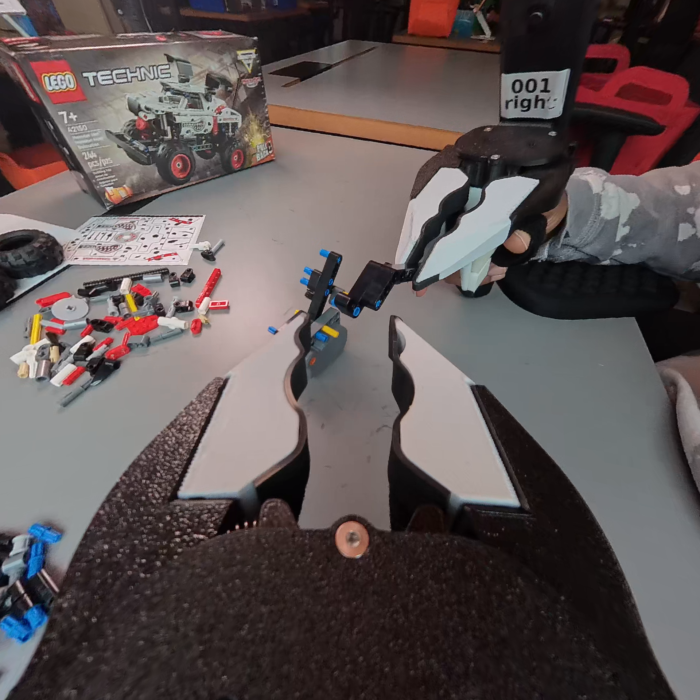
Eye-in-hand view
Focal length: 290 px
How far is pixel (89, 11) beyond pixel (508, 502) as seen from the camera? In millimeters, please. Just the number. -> 2689
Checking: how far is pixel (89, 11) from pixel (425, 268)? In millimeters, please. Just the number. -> 4761
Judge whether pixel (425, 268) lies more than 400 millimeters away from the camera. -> nope
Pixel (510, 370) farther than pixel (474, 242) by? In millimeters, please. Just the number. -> 80
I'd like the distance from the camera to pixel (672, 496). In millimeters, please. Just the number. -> 185
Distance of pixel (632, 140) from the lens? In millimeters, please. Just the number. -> 709
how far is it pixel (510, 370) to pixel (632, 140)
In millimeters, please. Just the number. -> 890
